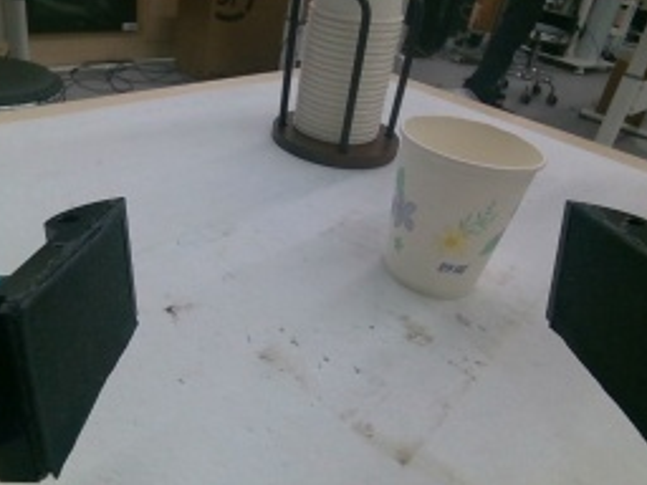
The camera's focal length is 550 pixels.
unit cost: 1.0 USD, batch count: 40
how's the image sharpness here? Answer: Soft and a bit blurry
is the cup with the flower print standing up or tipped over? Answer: It's standing upright on the table.
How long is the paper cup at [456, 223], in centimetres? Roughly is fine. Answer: 10
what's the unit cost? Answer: 1.0 USD
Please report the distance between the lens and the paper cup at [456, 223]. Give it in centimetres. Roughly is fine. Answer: 26
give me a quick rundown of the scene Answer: A white tabletop with dark smudges holds a floral paper cup and a round-based rack with a stack of cups. Two dark gripper fingers come in from the left and right edges. Behind the table there's a cardboard box, some cables on the floor and a wheeled chair base.
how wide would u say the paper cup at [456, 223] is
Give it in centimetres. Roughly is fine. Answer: 6
